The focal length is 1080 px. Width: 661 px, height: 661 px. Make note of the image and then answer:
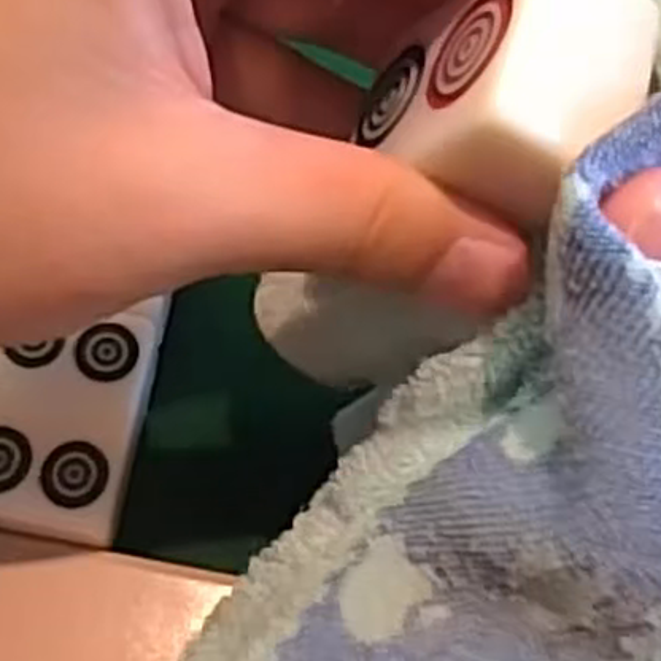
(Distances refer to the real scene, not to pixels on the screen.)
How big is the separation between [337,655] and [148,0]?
0.101 metres

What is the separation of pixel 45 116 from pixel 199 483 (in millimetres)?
138

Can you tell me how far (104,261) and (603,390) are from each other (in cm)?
6.9

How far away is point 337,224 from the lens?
16.0 centimetres

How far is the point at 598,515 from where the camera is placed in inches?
5.89

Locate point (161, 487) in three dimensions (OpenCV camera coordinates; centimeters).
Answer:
(-4.0, 3.6, 26.1)

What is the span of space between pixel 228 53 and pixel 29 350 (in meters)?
0.090

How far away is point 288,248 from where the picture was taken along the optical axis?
0.160m

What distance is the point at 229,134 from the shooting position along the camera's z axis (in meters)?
0.153

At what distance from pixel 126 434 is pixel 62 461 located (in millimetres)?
15

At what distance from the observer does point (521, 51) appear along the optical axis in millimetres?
153

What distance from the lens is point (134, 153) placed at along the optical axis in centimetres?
14.7

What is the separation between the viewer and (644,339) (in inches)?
5.70

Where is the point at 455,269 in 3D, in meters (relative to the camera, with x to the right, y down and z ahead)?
(0.019, -0.010, 0.169)

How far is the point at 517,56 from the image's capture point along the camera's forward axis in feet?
0.500

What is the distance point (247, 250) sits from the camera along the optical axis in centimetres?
15.8

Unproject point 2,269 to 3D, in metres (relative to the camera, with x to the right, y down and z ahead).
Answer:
(-0.046, -0.008, 0.148)
